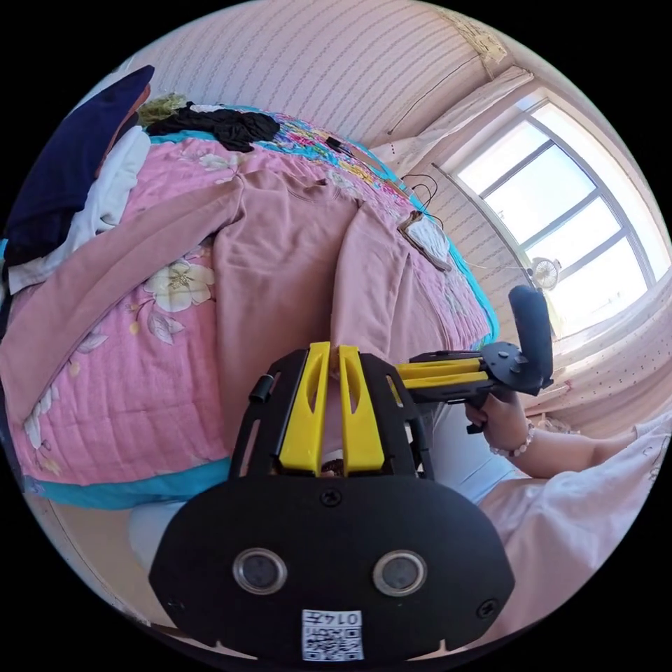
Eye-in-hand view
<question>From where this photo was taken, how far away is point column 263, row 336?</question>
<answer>Its depth is about 0.252 meters.</answer>
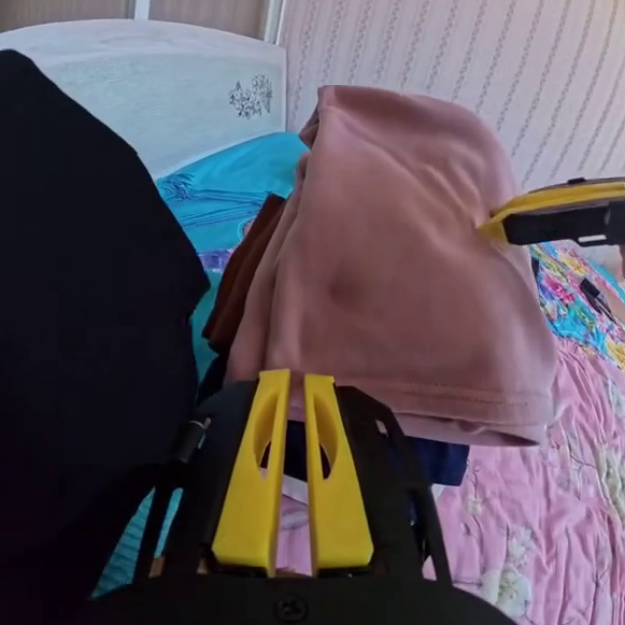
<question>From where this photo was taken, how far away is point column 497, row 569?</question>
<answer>Its depth is about 0.239 meters.</answer>
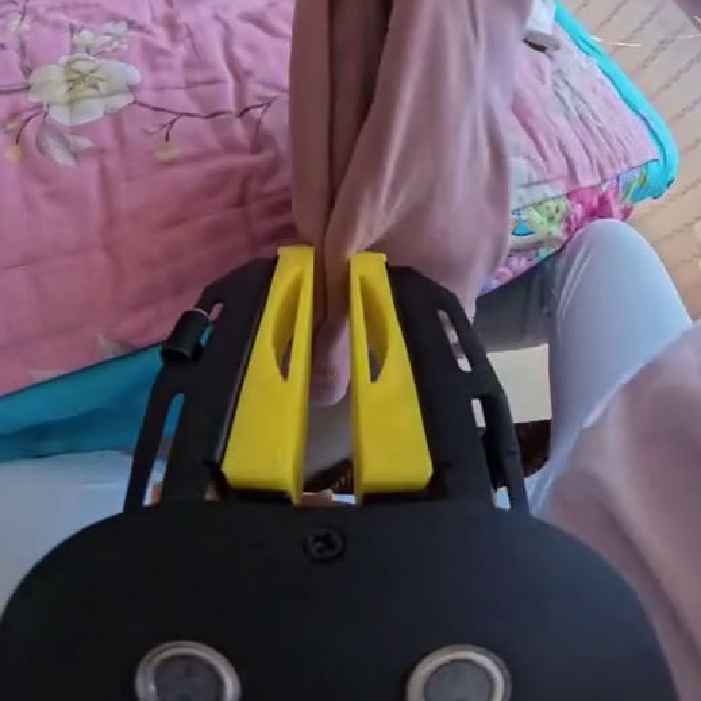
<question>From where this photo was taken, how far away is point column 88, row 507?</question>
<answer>Its depth is about 0.218 meters.</answer>
